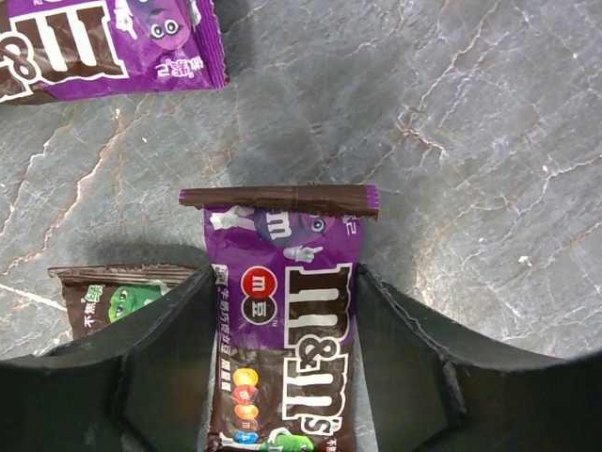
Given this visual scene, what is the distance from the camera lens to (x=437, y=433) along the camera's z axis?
0.217 ft

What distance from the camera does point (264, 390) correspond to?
0.142m

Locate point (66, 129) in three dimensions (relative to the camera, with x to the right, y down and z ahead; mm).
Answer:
(-92, -38, 156)

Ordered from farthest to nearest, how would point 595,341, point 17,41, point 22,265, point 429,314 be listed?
point 22,265, point 595,341, point 17,41, point 429,314

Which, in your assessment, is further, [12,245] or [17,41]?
[12,245]

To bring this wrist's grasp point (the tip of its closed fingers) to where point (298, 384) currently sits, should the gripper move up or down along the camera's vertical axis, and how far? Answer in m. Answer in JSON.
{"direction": "down", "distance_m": 0.038}

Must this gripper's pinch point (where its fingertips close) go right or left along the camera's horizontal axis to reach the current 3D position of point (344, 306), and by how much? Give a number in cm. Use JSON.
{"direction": "right", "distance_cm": 2.0}

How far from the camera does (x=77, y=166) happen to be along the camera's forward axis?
158 millimetres

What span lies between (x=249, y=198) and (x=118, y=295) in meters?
0.070

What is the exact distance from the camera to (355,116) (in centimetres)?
14.3

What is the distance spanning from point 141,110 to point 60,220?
58 millimetres

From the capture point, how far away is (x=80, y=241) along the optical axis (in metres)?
0.164

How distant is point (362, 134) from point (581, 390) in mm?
116

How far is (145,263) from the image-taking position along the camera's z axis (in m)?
0.163

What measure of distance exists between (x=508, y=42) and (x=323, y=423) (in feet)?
0.474

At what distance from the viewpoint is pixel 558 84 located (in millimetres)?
135

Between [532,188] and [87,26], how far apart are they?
0.156 meters

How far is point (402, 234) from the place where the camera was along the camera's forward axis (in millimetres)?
150

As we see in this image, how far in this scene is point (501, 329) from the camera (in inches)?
5.99

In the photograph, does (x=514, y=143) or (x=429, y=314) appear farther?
(x=514, y=143)

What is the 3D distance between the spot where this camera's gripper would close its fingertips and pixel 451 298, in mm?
62

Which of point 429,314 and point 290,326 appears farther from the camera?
point 290,326

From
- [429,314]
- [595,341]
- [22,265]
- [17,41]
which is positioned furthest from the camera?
[22,265]

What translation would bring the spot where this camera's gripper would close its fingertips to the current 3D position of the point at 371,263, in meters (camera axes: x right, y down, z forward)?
(0.032, -0.003, 0.003)

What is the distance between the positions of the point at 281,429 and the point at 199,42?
13.8 cm

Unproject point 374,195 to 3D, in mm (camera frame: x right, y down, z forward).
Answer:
(22, -9, 124)

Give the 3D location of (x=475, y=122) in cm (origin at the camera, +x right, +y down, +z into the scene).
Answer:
(5.9, -3.5, 14.0)
